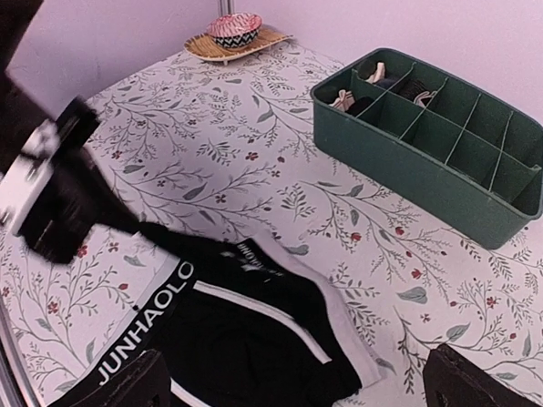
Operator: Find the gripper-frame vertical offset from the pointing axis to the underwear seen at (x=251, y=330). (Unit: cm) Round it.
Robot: down: 12
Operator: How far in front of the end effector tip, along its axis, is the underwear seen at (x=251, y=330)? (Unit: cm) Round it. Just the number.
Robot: 13
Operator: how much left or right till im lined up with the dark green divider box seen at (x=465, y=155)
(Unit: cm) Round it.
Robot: right: 23
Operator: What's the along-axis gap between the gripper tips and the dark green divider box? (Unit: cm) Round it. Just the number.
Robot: 31
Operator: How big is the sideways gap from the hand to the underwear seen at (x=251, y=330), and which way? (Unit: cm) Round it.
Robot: left: 4
